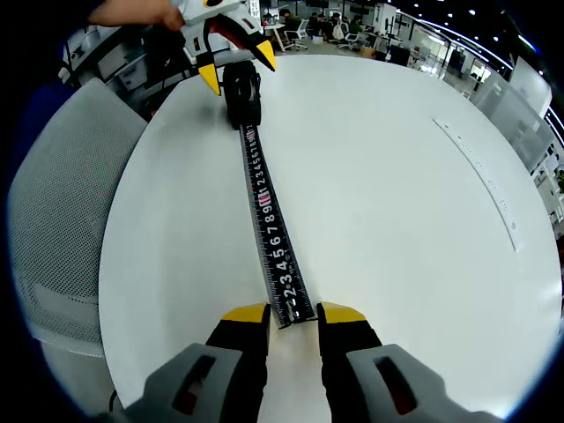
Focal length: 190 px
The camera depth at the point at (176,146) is 0.224 metres.
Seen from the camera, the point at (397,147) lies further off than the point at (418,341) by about 0.105 metres.
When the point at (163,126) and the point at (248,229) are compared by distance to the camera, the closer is the point at (248,229).
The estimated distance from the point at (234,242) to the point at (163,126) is 0.291 metres.
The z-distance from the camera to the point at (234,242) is 0.154 metres.
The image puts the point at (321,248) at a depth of 0.149 metres.
